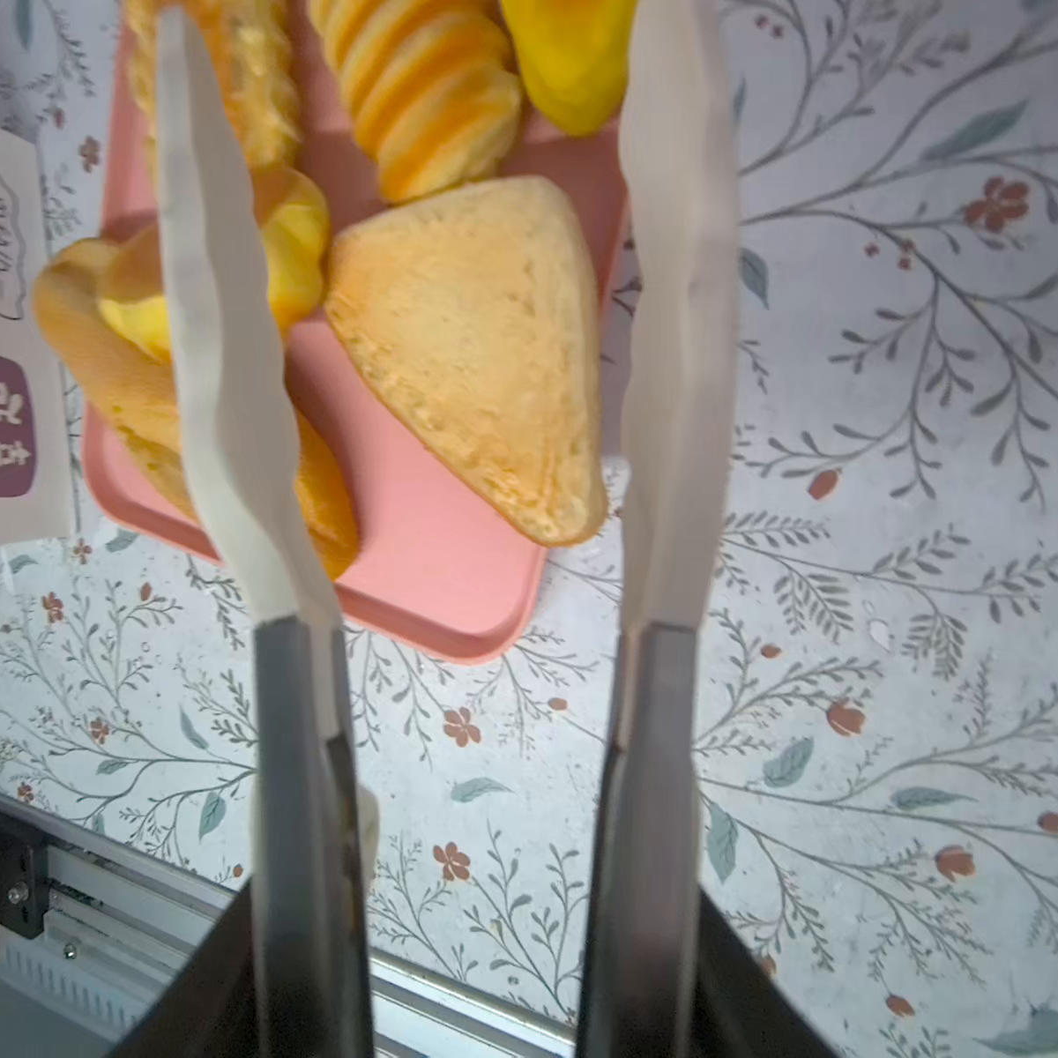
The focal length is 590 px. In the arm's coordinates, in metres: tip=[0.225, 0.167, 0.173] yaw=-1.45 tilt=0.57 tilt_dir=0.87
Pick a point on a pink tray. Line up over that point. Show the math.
Pink tray: at (440, 582)
Where the gripper would land: (466, 853)
Error right in the image ~ -0.080 m
Error up in the image ~ 0.012 m
Image right, in the arm's axes = (cos(yaw), sin(yaw)) = (cos(-1.45), sin(-1.45)) = (0.121, -0.993)
Image up, in the arm's axes = (-sin(yaw), cos(yaw)) = (0.993, 0.121)
Move = error right * image right + error up * image up = -0.080 * (0.121, -0.993) + 0.012 * (0.993, 0.121) = (0.002, 0.081) m
Goal = tip + move = (0.225, 0.167) + (0.002, 0.081) = (0.227, 0.248) m
Distance to move = sqrt(0.002**2 + 0.081**2) = 0.081 m
Already lined up (within 0.02 m)? 0.081 >= 0.02, so no
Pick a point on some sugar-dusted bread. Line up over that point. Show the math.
Sugar-dusted bread: at (458, 280)
Where the gripper would land: (466, 853)
Error right in the image ~ -0.049 m
Error up in the image ~ 0.119 m
Image right, in the arm's axes = (cos(yaw), sin(yaw)) = (cos(-1.45), sin(-1.45)) = (0.121, -0.993)
Image up, in the arm's axes = (-sin(yaw), cos(yaw)) = (0.993, 0.121)
Move = error right * image right + error up * image up = -0.049 * (0.121, -0.993) + 0.119 * (0.993, 0.121) = (0.112, 0.063) m
Goal = tip + move = (0.225, 0.167) + (0.112, 0.063) = (0.337, 0.230) m
Distance to move = sqrt(0.112**2 + 0.063**2) = 0.129 m
Already lined up (within 0.02 m)? 0.129 >= 0.02, so no
